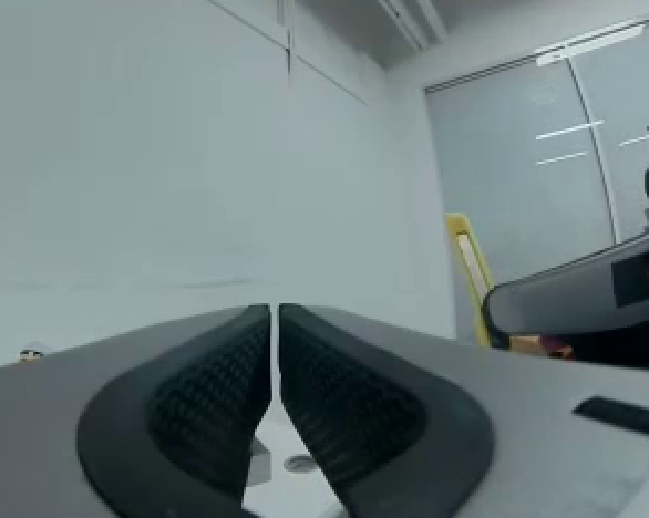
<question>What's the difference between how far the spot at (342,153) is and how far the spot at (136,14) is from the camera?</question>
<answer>Just about 1.00 meters.</answer>
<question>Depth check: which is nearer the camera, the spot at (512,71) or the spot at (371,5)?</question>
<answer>Looks like the spot at (512,71).</answer>
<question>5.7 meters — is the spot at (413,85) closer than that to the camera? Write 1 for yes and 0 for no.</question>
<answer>1</answer>
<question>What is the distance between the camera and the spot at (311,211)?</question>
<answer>Depth: 1.49 meters.</answer>
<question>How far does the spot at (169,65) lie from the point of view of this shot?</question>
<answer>Depth: 0.87 meters.</answer>
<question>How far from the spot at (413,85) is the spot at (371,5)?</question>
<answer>Around 0.81 meters, point to point.</answer>
